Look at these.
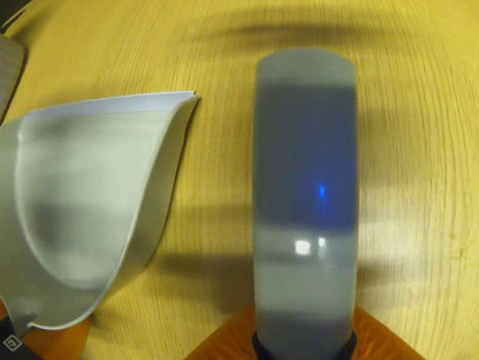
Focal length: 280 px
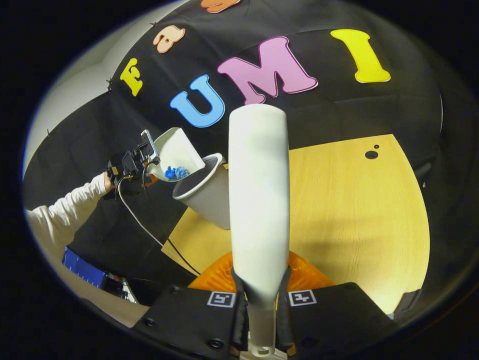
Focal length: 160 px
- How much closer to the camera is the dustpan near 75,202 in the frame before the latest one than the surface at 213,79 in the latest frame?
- 42.5 centimetres.
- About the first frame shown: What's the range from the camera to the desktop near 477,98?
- 11.4 centimetres.
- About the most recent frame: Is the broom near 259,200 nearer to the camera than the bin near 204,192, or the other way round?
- The broom.
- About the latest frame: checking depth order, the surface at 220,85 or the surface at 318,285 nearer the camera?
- The surface at 318,285.
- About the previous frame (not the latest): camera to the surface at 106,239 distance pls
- 15.6 centimetres.
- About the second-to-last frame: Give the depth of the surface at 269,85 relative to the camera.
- 9.9 centimetres.
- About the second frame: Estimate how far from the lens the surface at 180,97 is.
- 73.8 centimetres.
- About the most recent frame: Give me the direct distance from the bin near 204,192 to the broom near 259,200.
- 41.3 centimetres.
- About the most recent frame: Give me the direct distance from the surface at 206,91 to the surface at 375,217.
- 87.6 centimetres.
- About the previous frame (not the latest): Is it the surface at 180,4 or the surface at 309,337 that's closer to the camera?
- The surface at 309,337.
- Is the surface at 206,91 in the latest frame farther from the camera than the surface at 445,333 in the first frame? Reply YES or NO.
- YES.
